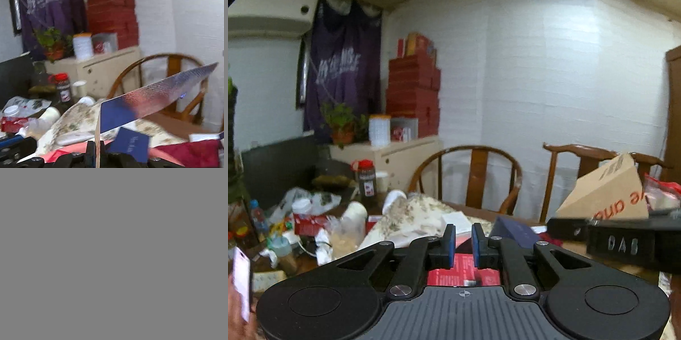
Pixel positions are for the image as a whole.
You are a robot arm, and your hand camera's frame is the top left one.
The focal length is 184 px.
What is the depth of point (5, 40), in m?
1.406
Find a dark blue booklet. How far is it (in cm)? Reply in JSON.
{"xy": [130, 143], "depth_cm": 29.1}
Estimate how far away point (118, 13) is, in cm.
127.3
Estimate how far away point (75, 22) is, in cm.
133.3
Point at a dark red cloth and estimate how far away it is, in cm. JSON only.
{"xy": [192, 153], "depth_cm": 40.2}
